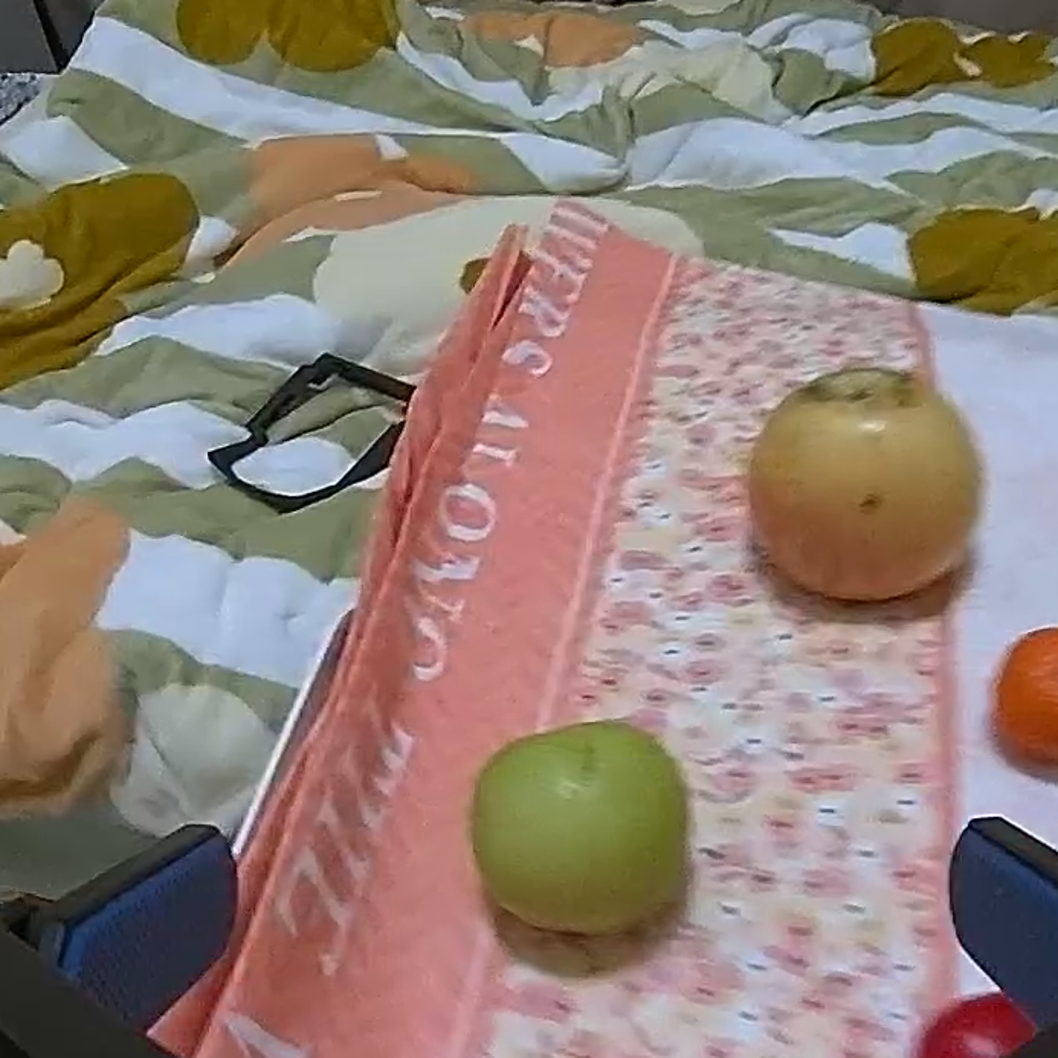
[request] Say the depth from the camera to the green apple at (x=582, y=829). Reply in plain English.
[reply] The green apple at (x=582, y=829) appears at a camera distance of 24.9 cm.
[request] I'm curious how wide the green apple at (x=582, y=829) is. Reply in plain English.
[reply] The true width of the green apple at (x=582, y=829) is 5.0 cm.
